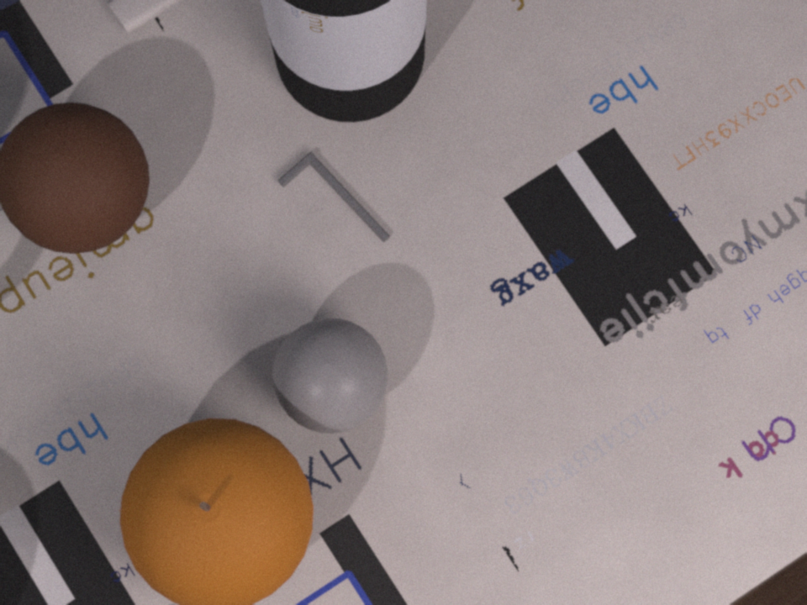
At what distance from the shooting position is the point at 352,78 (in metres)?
0.61

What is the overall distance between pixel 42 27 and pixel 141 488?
0.20 metres

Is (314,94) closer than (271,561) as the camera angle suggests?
No

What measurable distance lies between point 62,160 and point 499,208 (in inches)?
6.68

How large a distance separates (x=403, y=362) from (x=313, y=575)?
87mm

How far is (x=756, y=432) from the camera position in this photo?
636 mm

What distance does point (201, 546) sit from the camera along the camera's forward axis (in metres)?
0.57

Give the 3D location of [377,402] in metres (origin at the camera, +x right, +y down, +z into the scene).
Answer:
(-0.009, 0.037, 0.612)

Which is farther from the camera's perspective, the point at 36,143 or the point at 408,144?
the point at 408,144

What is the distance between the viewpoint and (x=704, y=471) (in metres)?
0.63

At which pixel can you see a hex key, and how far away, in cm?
(337, 188), 65.2 cm

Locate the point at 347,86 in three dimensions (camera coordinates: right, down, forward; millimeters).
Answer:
(-21, -80, 616)

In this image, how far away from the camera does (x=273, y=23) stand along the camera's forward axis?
0.59 meters

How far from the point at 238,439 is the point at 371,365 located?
0.06 metres

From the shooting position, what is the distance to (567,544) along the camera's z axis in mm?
628

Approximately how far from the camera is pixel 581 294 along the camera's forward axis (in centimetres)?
64.7

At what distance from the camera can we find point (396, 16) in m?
0.57
